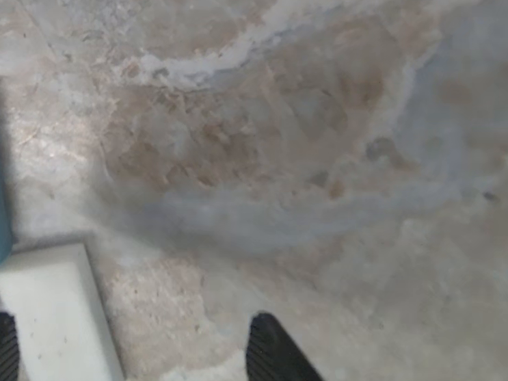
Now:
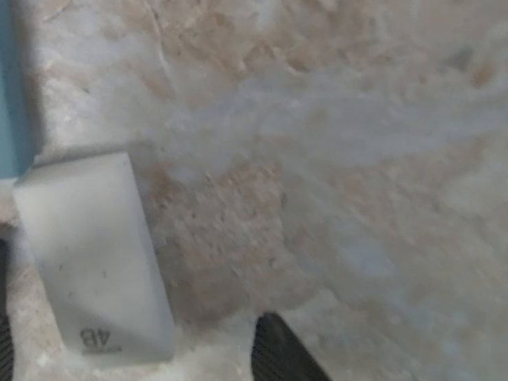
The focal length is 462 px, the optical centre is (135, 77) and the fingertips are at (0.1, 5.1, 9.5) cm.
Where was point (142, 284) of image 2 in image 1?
[97, 347]
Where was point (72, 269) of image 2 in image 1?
[41, 336]
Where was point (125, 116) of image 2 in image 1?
[81, 216]
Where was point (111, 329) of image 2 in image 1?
out of view
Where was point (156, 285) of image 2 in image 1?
[108, 347]
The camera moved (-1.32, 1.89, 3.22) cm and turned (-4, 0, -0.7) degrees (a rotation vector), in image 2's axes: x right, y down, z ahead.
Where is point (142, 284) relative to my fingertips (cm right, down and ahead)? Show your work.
Same point in image 1: (97, 347)
Lens distortion: small
Corrected for the turn = (97, 347) rotated by (4, 0, 0.7) degrees = (95, 305)
Parallax in x = 95 - 142 = -47 px
Pixels from centre = 95 - 135 = -40 px
Depth = (focal length · move right - pixels from centre · move ahead) / parallax = (462 · (-1.32) - (-40) · 3.22) / (-47) = (-609.84 - (-128.8)) / (-47) = -481.04 / (-47) = 10.2 cm
Right of the camera ≈ 0.2 cm
Down from the camera ≈ 4.3 cm
From the fingertips = (right, down, depth) - fingertips = (0.2, 4.3, 10.2) - (0.1, 5.1, 9.5) = (0.1, -0.8, 0.7) cm
Between the fingers? maybe
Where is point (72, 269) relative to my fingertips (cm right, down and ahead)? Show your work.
Same point in image 1: (41, 336)
Lens distortion: small
Corrected for the turn = (41, 336) rotated by (4, 0, 0.7) degrees = (41, 294)
Parallax in x = 41 - 72 = -31 px
Pixels from centre = 41 - 135 = -94 px
Depth = (focal length · move right - pixels from centre · move ahead) / parallax = (462 · (-1.32) - (-94) · 3.22) / (-31) = (-609.84 - (-302.68)) / (-31) = -307.16 / (-31) = 9.9 cm
Right of the camera ≈ -1.3 cm
Down from the camera ≈ 3.9 cm
From the fingertips = (right, down, depth) - fingertips = (-1.3, 3.9, 9.9) - (0.1, 5.1, 9.5) = (-1.4, -1.2, 0.4) cm
Between the fingers? maybe
